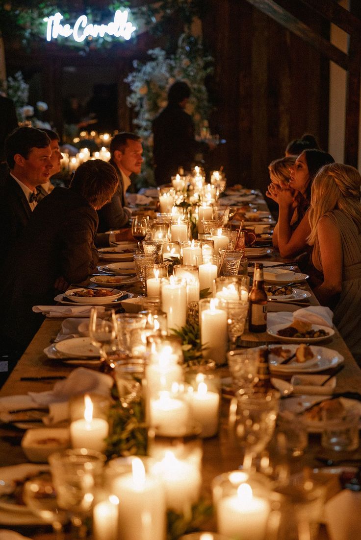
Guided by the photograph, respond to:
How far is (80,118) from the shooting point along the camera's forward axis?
13.3 m

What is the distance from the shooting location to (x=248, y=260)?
4.04 m

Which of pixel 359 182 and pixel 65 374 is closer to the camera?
pixel 65 374

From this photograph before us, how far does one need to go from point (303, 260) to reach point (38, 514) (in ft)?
10.4

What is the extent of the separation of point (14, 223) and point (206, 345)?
7.72ft

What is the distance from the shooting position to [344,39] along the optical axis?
31.2ft

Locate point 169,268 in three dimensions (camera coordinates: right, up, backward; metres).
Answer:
(-0.05, 0.01, -3.07)

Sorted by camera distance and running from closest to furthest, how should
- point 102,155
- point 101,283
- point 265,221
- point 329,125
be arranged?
point 101,283
point 265,221
point 102,155
point 329,125

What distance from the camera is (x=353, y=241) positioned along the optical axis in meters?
3.51

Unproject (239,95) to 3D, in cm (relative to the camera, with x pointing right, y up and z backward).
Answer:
(88, 262, -1048)

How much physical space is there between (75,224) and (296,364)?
176 cm

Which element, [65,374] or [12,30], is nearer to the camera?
[65,374]

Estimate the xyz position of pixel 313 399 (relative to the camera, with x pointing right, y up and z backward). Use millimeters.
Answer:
(331, -322, -1746)

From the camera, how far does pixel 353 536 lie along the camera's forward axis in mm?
1184

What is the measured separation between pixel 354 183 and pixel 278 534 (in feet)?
9.04

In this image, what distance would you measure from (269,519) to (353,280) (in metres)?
2.60

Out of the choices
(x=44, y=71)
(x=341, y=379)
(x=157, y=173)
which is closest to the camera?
(x=341, y=379)

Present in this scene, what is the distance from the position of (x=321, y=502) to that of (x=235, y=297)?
123cm

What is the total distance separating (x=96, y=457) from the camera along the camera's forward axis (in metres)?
1.15

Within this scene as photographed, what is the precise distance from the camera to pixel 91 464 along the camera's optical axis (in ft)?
3.65

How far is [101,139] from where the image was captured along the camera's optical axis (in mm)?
11039

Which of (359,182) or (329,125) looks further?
(329,125)

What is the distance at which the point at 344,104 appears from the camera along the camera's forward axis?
962 cm
